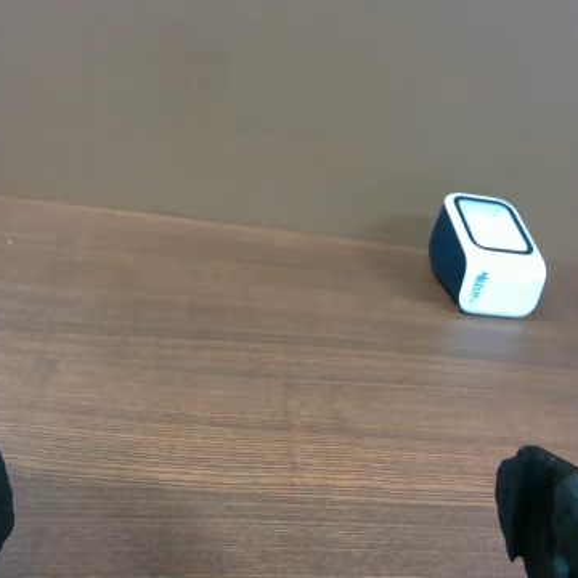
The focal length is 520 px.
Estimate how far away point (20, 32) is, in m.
0.513
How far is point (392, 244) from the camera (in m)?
0.646
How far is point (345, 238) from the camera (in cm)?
64.3
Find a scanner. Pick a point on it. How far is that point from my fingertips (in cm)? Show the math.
Where the fingertips would meet: at (258, 475), depth ≈ 9.5 cm
Scanner: at (490, 256), depth ≈ 50.9 cm
Ahead = object depth − fingertip depth = 50.9 − 9.5 = 41.4 cm
Right of the fingertips ≈ 22.3 cm
Down from the fingertips ≈ -6.8 cm
Total distance = √(ahead² + right² + down²) = √(41.4² + 22.3² + (-6.8)²) = 47.5 cm
